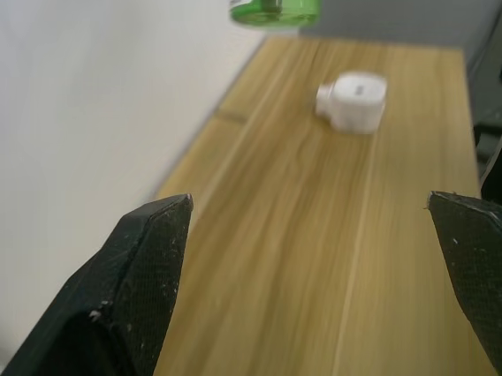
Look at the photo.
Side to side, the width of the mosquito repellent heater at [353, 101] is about 3.2 inches.
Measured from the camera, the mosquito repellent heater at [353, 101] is 14.9 inches away.
